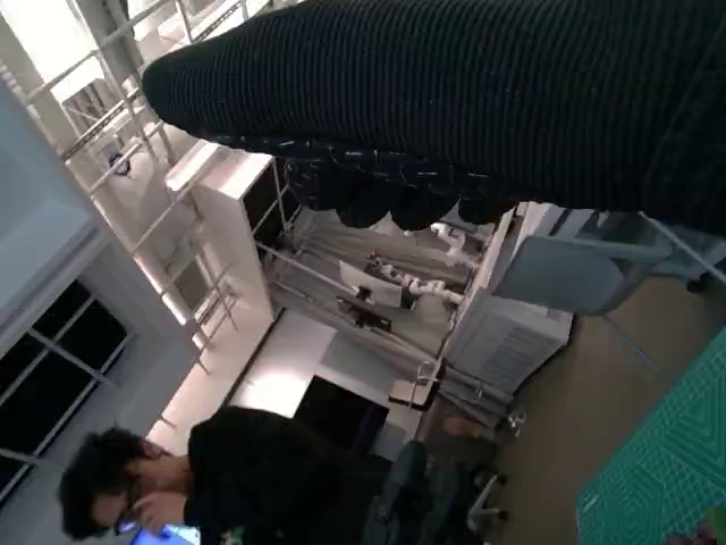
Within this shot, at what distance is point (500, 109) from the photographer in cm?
6.5

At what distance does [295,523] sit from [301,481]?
0.257 feet

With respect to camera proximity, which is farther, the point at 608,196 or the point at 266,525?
the point at 266,525

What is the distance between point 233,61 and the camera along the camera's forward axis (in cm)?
8.0

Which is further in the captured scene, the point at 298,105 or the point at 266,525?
the point at 266,525

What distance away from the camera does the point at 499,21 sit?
63 millimetres

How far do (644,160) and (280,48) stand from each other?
5.8 cm

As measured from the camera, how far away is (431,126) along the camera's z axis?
2.76 inches

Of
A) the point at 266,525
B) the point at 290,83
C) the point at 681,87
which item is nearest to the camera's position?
the point at 681,87

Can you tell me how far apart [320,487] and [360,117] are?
0.97 metres

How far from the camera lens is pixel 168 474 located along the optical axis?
3.290ft

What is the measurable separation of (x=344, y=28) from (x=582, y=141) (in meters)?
0.04

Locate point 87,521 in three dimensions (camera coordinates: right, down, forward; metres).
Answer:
(-0.581, 0.532, 0.965)

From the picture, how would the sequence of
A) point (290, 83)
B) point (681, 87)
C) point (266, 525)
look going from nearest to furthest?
point (681, 87) → point (290, 83) → point (266, 525)

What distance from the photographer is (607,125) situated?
61mm

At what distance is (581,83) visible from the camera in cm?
6.0

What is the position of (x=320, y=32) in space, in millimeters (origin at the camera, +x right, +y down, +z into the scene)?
(-7, -38, 73)

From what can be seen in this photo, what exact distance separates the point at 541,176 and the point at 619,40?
0.02 metres

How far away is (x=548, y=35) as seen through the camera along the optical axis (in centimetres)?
6.1

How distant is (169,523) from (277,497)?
283 mm

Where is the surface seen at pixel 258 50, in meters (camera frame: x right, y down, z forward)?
(-0.018, -0.038, 0.078)

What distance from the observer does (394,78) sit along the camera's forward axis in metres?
0.07

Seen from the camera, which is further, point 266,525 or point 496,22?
point 266,525
